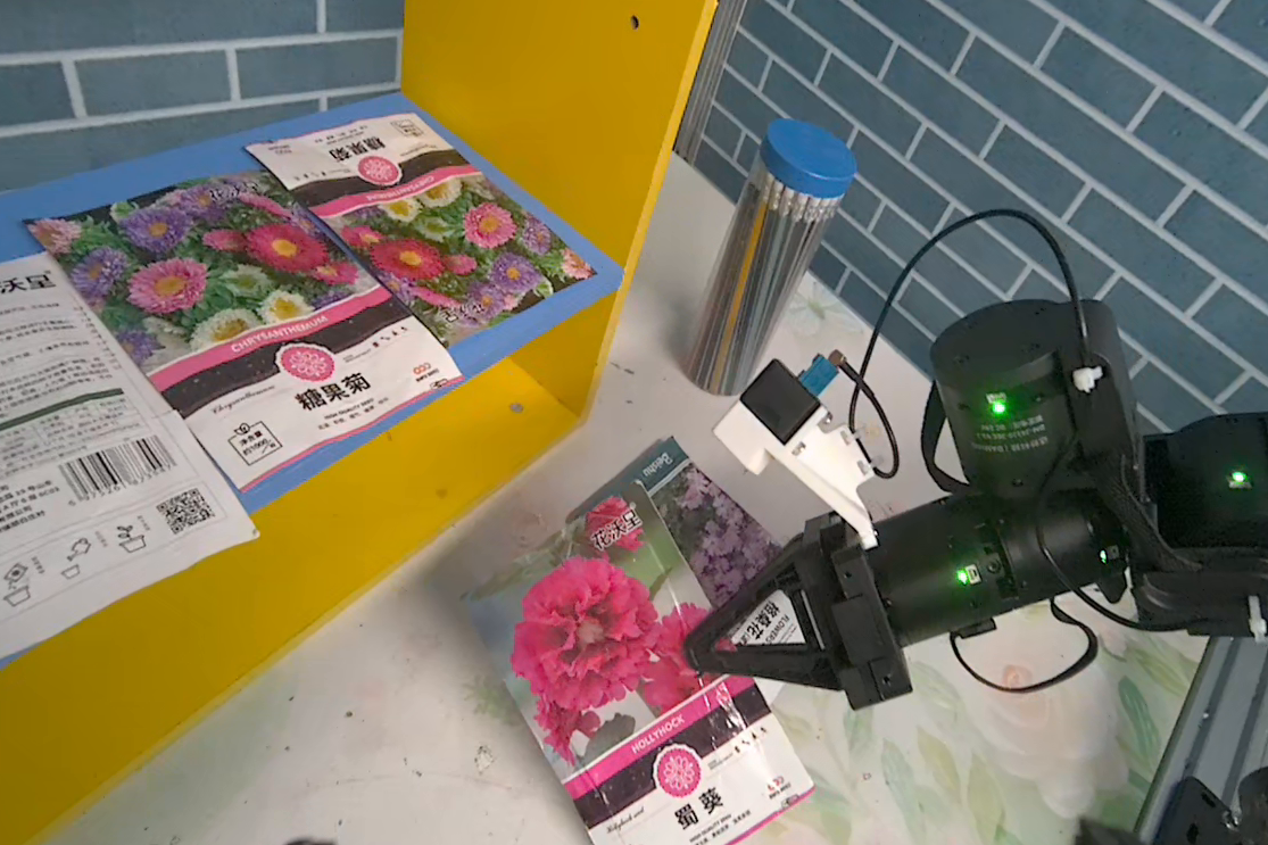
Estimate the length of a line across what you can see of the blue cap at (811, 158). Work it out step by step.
Physical span ≈ 6.7 cm
Edge pixels: (763, 147), (856, 170)
Span in pixels = √((856 − 763)² + (170 − 147)²) = 96 px
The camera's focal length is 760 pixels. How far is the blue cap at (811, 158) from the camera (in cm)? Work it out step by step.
Depth = focal length × physical span ÷ span in pixels = 760 × 6.7 ÷ 96 = 53.0 cm
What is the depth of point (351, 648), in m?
0.421
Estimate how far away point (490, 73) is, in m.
0.464
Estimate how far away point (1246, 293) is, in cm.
61.1
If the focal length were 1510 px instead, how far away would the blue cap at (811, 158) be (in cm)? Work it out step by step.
Depth = focal length × physical span ÷ span in pixels = 1510 × 6.7 ÷ 96 = 105.4 cm
